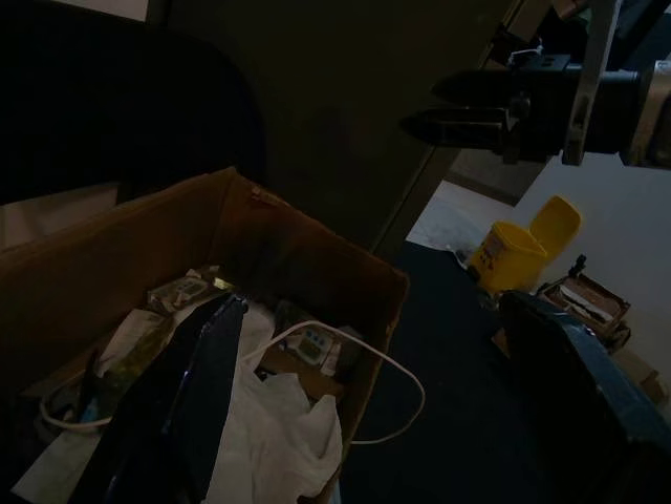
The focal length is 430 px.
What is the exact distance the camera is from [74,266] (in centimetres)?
40.2

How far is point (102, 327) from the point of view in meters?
0.488

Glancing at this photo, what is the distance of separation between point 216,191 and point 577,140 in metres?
0.457

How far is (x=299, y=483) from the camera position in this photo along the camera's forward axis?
1.023 ft

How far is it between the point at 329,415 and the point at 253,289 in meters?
0.338

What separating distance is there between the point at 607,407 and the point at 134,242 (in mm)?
487

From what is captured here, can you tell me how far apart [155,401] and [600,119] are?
0.883 ft

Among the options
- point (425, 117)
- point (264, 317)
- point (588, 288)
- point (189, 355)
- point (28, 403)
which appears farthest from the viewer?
point (588, 288)

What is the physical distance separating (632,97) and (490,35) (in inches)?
19.93

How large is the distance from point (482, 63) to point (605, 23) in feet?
1.722

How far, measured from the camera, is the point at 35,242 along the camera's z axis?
35.7 cm

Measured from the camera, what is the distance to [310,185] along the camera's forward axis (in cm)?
80.6

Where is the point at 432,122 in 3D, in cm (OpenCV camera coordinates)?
(6.1, -8.3, 28.7)

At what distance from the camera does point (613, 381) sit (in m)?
0.071

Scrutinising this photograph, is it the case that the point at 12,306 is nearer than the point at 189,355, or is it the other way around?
the point at 189,355

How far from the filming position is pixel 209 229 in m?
0.626

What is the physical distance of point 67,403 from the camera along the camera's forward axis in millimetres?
408

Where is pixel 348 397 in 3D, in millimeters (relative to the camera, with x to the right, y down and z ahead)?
(8, 166, 467)

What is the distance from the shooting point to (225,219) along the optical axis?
64.9 cm

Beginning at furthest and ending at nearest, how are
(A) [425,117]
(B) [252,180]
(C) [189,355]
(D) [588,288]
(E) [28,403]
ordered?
(D) [588,288]
(B) [252,180]
(E) [28,403]
(A) [425,117]
(C) [189,355]

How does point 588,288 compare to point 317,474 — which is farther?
point 588,288

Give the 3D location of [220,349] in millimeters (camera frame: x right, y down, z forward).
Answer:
(-25, 22, 89)

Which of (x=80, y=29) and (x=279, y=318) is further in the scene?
(x=279, y=318)
